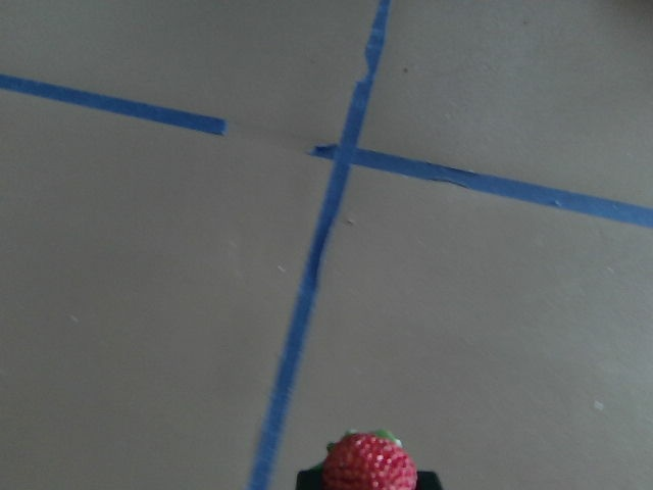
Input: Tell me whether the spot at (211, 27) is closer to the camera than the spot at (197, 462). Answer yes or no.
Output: No.
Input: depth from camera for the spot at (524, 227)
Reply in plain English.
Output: Depth: 240 millimetres.
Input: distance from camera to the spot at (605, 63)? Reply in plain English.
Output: 257 millimetres, roughly.
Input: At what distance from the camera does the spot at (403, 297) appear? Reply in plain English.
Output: The camera is 238 millimetres from the spot at (403, 297).
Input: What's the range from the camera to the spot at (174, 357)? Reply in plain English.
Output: Around 243 millimetres.
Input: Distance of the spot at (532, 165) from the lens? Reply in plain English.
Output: 248 millimetres, roughly.
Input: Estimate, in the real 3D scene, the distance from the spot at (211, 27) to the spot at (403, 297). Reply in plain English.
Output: Roughly 202 millimetres.
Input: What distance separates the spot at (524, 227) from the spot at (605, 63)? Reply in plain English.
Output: Approximately 105 millimetres.
